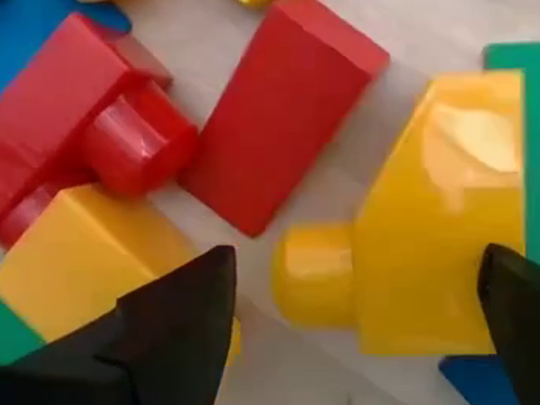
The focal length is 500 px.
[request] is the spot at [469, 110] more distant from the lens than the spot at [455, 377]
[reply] Nope
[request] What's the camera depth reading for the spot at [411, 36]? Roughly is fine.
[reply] The spot at [411, 36] sits about 13 cm away.
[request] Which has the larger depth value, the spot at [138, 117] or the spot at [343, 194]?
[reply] The farther one is the spot at [343, 194].
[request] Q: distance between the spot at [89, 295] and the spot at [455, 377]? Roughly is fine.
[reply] Looks like 10 cm.
